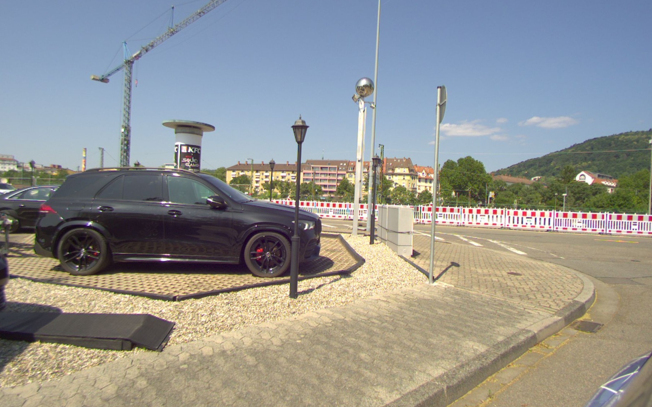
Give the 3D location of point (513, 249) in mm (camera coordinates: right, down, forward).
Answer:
(6176, 1464, 12864)

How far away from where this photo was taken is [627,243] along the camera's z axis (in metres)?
15.0

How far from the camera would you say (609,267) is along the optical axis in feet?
31.1

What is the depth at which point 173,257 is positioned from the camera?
609 cm

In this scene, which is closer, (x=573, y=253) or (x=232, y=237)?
(x=232, y=237)

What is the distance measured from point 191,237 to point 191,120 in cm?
1189

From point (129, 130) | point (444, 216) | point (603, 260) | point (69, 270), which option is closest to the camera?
point (69, 270)

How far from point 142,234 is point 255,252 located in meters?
1.88

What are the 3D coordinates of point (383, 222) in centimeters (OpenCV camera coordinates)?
(153, 50, 1034)

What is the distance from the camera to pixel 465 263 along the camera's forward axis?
27.8ft

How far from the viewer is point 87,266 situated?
19.0ft

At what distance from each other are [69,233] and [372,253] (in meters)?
5.93

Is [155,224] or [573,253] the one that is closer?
[155,224]

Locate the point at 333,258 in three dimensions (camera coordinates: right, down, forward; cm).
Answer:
(15, 113, 807)

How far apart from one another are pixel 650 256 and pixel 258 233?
1216 centimetres

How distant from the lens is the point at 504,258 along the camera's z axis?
10.0 m

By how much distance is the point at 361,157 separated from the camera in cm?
1127

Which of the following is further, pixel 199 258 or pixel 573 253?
pixel 573 253

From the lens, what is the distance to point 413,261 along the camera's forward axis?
8.02 m

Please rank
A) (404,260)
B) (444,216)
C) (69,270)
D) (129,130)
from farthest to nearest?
(129,130)
(444,216)
(404,260)
(69,270)

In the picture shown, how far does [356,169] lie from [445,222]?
12169mm

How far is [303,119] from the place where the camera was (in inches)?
193

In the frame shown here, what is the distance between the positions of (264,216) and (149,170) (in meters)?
2.08
